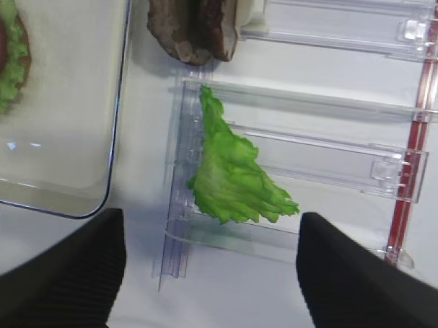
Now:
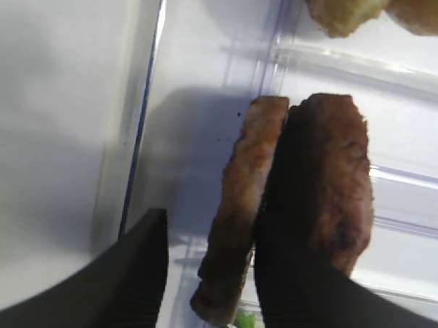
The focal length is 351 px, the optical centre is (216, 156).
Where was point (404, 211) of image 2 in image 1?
[336, 31]
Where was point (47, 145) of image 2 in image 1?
[82, 7]
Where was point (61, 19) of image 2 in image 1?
out of view
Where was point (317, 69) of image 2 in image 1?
out of view
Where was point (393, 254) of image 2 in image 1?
[332, 69]
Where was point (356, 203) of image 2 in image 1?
out of view
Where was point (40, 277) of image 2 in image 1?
[78, 105]
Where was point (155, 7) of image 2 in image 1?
out of view
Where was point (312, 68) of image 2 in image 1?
out of view
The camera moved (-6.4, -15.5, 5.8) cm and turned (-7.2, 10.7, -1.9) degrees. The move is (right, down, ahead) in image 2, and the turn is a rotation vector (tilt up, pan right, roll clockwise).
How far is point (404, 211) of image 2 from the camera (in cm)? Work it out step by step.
Same point in image 1: (336, 31)
Lens distortion: small
Corrected for the turn = (336, 31) rotated by (7.2, -10.7, 1.9) degrees = (275, -11)
Parallax in y = -11 − 211 = -222 px
Pixels from centre = -11 − 156 = -167 px
Depth = (focal length × move down − pixels from centre × move ahead) / parallax = (351 × (-15.5) − (-167) × 5.8) / (-222) = (-5440.5 − (-968.6)) / (-222) = -4471.9 / (-222) = 20.1 cm
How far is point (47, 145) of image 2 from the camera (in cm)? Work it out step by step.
Same point in image 1: (82, 7)
Lens distortion: small
Corrected for the turn = (82, 7) rotated by (7.2, -10.7, 1.9) degrees = (-6, -73)
Parallax in y = -73 − 145 = -218 px
Pixels from centre = -73 − 156 = -229 px
Depth = (focal length × move down − pixels from centre × move ahead) / parallax = (351 × (-15.5) − (-229) × 5.8) / (-218) = (-5440.5 − (-1328.2)) / (-218) = -4112.3 / (-218) = 18.9 cm
